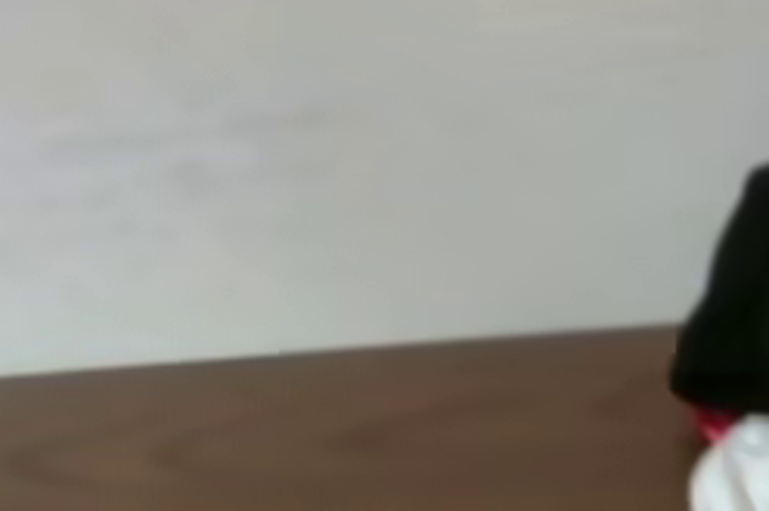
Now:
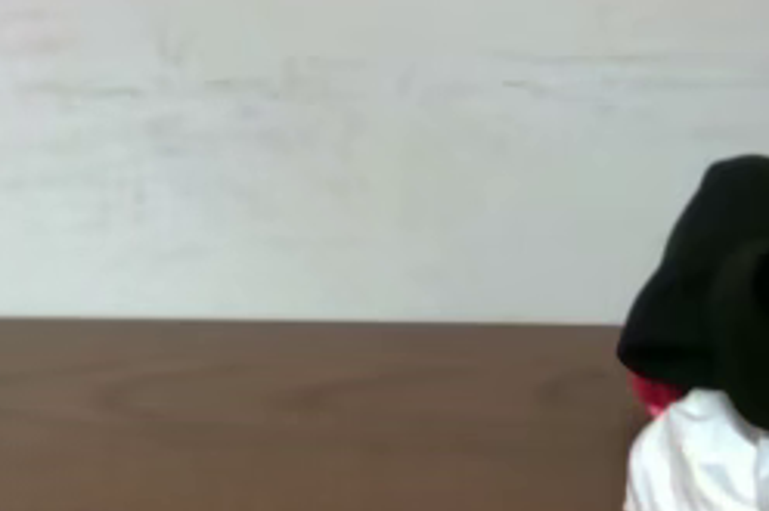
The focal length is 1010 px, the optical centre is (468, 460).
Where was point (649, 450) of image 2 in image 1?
[710, 484]
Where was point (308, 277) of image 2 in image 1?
[346, 304]
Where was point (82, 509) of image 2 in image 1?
out of view
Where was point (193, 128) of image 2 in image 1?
[217, 169]
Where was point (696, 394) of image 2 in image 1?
[753, 420]
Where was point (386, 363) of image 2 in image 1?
[432, 389]
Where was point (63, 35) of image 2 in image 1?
[78, 91]
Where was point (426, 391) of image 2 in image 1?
[476, 418]
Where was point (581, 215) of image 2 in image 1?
[618, 216]
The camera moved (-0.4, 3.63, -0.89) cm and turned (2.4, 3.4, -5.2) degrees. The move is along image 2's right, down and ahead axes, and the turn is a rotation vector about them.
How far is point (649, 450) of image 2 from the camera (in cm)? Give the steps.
Match in image 1: (710, 484)
Lens distortion: small
Corrected for the turn = (710, 484) rotated by (-2.4, -3.4, 5.2) degrees = (643, 545)
Parallax in y = 545 - 450 = 95 px
Pixels from centre = 545 - 460 = 85 px
Depth = (focal length * move down - pixels from centre * move ahead) / parallax = (1010 * 3.63 - 85 * (-0.89)) / 95 = (3666.3 - (-75.65)) / 95 = 3741.95 / 95 = 39.4 cm
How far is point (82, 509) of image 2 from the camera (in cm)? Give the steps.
Match in image 1: out of view, so can't triangulate
Depth ~ 44.9 cm
